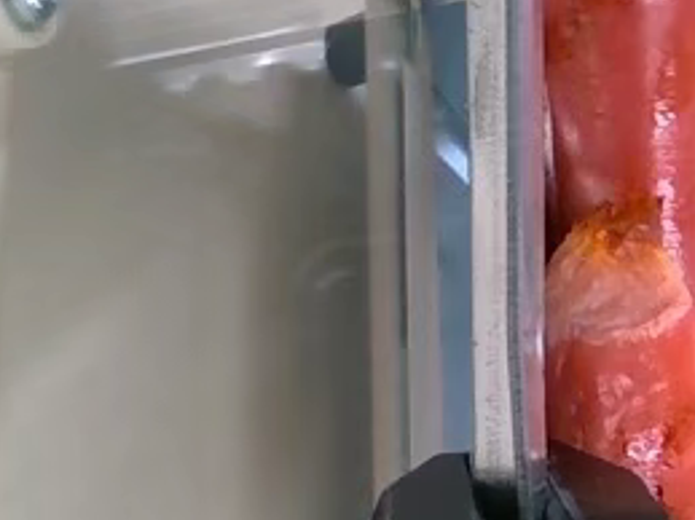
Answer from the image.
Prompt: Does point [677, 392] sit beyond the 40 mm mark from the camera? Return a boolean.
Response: true

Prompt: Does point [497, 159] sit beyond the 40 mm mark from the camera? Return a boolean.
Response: true

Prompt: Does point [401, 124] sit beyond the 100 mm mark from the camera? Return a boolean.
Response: true

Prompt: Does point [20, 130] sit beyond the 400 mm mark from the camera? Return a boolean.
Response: false

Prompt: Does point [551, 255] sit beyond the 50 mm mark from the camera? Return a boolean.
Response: true

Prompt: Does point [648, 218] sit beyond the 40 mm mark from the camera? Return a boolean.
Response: true

